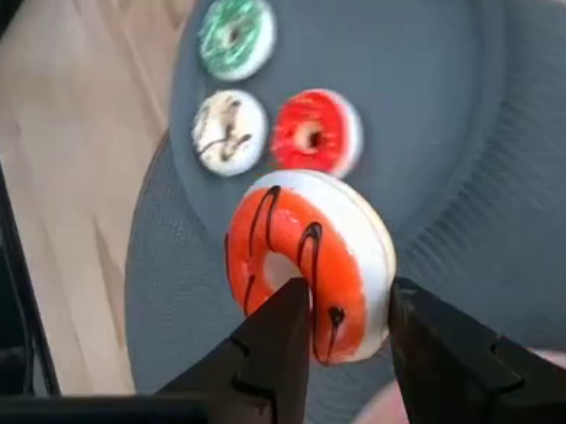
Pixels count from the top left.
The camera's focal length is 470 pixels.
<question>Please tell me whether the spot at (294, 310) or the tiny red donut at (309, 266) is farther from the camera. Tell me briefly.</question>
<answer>The tiny red donut at (309, 266), I'd say.</answer>
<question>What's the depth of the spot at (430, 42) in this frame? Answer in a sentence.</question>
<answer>The spot at (430, 42) sits about 0.211 meters away.</answer>
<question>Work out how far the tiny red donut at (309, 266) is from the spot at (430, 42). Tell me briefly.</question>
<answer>0.152 meters or so.</answer>
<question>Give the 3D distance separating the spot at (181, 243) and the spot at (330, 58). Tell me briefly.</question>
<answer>Close to 0.156 meters.</answer>
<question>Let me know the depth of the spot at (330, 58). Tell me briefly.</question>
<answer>0.243 meters.</answer>
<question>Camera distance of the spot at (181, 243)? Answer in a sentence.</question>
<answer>It's 0.319 meters away.</answer>
